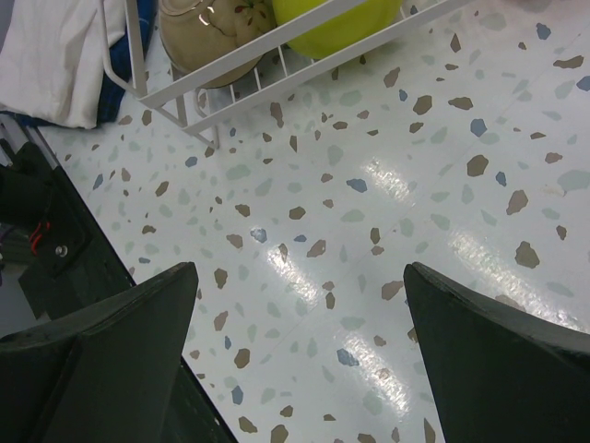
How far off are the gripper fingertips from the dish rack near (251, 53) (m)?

Looks like 0.185 m.

